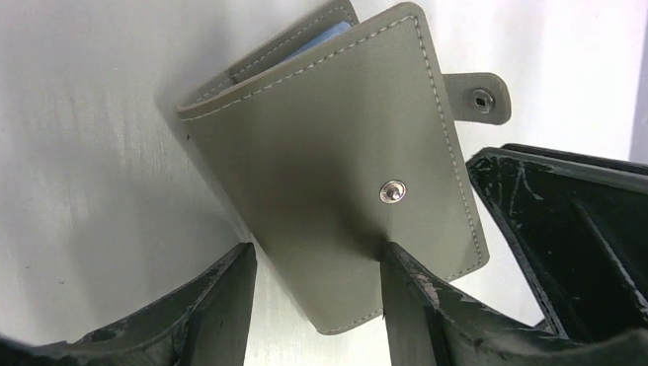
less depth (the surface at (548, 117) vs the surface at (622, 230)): the surface at (622, 230)
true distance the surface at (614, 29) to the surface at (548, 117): 5.4 in
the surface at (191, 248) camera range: 5.4 in
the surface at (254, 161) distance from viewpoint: 4.9 in
